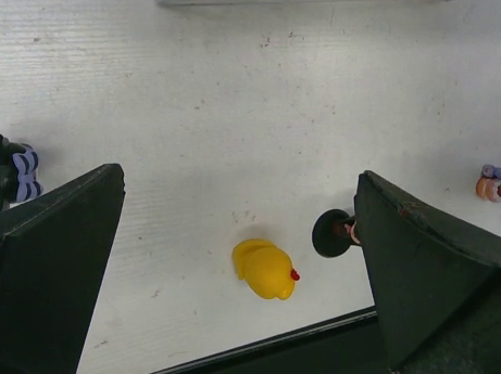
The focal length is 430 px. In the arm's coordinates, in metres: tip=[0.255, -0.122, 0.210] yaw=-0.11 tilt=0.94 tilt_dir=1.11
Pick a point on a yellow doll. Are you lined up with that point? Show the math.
Yellow doll: pixel (265, 269)
Going straight down, the gripper lands at: (141, 143)
Offset right in the image ~ 0.087 m
Offset up in the image ~ -0.097 m
Image right, in the arm's axes = (cos(yaw), sin(yaw)) = (cos(-0.11), sin(-0.11)) = (0.994, -0.110)
Image up, in the arm's axes = (-sin(yaw), cos(yaw)) = (0.110, 0.994)
Move = offset right * image right + offset up * image up = 0.087 * (0.994, -0.110) + (-0.097) * (0.110, 0.994) = (0.076, -0.106) m
Target = tip + move = (0.255, -0.122) + (0.076, -0.106) = (0.331, -0.228) m
Length of the move = sqrt(0.076**2 + (-0.106)**2) = 0.130 m
Lined up (within 0.02 m)? 0.130 >= 0.02, so no
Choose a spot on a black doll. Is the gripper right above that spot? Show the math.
Black doll: pixel (330, 233)
Going straight down, the gripper lands at: (141, 143)
Offset right in the image ~ 0.176 m
Offset up in the image ~ -0.088 m
Image right, in the arm's axes = (cos(yaw), sin(yaw)) = (cos(-0.11), sin(-0.11)) = (0.994, -0.110)
Image up, in the arm's axes = (-sin(yaw), cos(yaw)) = (0.110, 0.994)
Move = offset right * image right + offset up * image up = 0.176 * (0.994, -0.110) + (-0.088) * (0.110, 0.994) = (0.165, -0.107) m
Target = tip + move = (0.255, -0.122) + (0.165, -0.107) = (0.420, -0.229) m
Length of the move = sqrt(0.165**2 + (-0.107)**2) = 0.197 m
Lined up (within 0.02 m)? 0.197 >= 0.02, so no
